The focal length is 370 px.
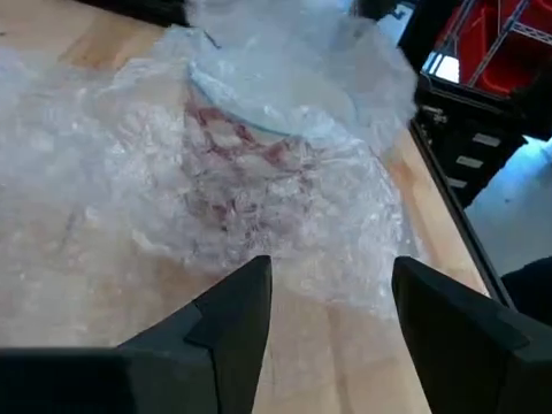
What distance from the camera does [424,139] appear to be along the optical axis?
1.432ft

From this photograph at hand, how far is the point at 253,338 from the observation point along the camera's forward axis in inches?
3.21

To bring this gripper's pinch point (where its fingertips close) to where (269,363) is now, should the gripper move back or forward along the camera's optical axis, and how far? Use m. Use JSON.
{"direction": "forward", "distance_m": 0.088}

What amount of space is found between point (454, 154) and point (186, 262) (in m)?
0.501

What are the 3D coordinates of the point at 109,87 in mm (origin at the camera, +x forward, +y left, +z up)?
(319, 137, 99)

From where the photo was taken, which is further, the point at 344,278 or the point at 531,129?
the point at 531,129

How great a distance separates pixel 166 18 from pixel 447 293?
46.6 cm

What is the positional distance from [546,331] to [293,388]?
15.3 centimetres

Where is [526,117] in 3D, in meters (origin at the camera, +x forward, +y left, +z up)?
(0.518, -0.367, 0.131)

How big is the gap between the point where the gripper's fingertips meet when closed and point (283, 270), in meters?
0.134

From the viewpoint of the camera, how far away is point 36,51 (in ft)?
1.096

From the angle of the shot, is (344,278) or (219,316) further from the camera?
(344,278)

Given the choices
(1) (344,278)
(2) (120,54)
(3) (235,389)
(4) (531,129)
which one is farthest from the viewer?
(4) (531,129)

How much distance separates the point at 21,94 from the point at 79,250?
154 millimetres

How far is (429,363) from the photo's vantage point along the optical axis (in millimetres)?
81

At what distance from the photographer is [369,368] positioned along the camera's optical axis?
20.8cm

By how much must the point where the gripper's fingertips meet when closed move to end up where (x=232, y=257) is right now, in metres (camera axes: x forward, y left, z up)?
(0.128, 0.045, -0.011)

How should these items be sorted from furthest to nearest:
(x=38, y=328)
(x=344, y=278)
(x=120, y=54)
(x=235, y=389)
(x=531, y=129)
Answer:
1. (x=531, y=129)
2. (x=120, y=54)
3. (x=344, y=278)
4. (x=38, y=328)
5. (x=235, y=389)

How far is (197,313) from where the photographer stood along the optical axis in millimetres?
71

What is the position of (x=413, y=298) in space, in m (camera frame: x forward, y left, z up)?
(0.088, -0.034, -0.022)

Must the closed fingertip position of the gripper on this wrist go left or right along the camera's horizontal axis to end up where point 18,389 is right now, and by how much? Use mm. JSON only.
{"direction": "left", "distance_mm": 42}

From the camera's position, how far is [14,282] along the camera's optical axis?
7.53 inches

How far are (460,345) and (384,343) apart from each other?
16.8 centimetres

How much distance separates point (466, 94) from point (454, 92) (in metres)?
0.019

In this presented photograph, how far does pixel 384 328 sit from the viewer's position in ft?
0.755

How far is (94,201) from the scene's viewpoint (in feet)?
0.784

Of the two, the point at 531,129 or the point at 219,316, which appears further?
the point at 531,129
